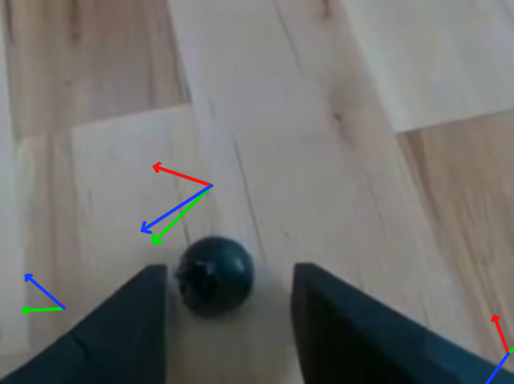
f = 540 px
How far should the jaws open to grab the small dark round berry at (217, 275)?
1.6 cm
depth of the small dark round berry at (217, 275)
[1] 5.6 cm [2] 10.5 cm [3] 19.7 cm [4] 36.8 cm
2
